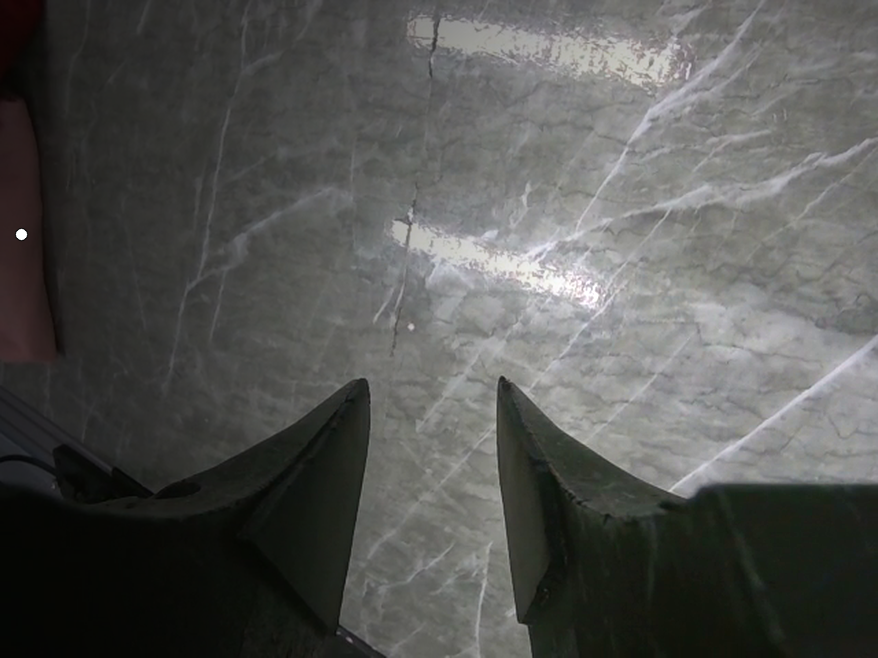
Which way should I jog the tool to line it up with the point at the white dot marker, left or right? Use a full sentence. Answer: With respect to the fingers, the point at the white dot marker is located on the left.
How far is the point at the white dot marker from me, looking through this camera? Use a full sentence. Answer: The distance from the camera to the point at the white dot marker is 16 inches.
